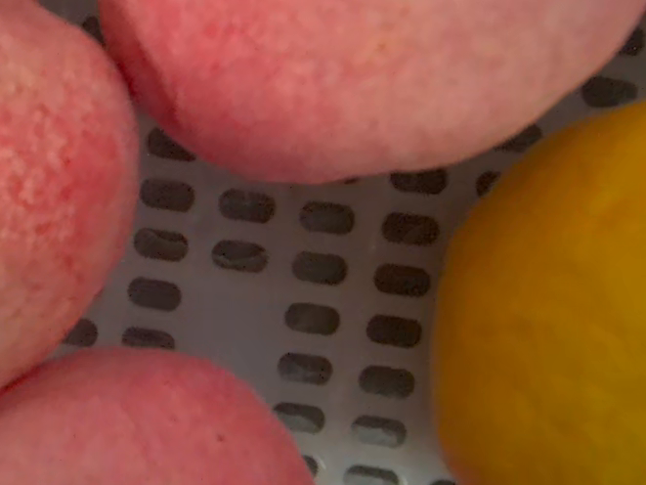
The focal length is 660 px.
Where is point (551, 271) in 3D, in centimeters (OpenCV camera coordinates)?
(2.6, 0.3, 9.9)

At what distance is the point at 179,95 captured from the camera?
84mm

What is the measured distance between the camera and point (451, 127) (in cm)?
8.5

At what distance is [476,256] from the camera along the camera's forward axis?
11.2 cm

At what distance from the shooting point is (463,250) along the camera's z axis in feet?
0.379

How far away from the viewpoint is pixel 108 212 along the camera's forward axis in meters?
0.081

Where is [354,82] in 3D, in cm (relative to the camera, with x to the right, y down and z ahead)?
(0.3, -1.6, 7.8)

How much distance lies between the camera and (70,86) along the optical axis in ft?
0.240

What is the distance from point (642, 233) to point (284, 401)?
0.069m

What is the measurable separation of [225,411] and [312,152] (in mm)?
33

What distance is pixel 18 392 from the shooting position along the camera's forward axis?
0.079m

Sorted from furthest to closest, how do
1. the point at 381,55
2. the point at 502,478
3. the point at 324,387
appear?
1. the point at 324,387
2. the point at 502,478
3. the point at 381,55

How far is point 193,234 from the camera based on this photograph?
131mm

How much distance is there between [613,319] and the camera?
9.3 cm

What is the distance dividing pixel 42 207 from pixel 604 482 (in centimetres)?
7.2

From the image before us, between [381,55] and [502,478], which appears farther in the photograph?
[502,478]

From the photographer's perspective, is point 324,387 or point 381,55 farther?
point 324,387

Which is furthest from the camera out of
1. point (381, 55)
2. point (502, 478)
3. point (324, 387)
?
point (324, 387)

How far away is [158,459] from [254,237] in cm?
6.4

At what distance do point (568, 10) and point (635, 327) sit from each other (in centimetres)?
3.4

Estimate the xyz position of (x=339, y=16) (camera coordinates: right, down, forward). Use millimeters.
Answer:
(1, -22, 73)

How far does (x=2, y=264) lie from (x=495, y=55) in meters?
0.057
